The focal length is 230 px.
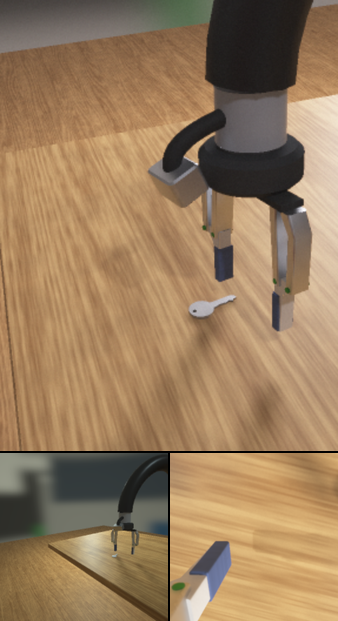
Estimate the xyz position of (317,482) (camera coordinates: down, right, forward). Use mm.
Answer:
(-31, 36, 131)

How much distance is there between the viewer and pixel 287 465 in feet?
0.432

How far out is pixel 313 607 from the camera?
16.0 centimetres

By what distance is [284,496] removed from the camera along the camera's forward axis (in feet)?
0.453

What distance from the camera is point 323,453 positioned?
125 millimetres

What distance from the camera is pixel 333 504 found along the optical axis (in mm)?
133

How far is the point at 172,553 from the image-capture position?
16.9cm

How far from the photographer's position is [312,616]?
0.534ft

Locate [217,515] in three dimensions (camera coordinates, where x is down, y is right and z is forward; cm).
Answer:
(-1.4, -2.3, 15.2)

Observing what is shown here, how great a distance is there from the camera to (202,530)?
0.517 ft

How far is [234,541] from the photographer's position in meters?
0.155

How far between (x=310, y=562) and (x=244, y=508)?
0.179 ft

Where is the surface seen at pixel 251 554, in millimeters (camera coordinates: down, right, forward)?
(12, -2, 156)
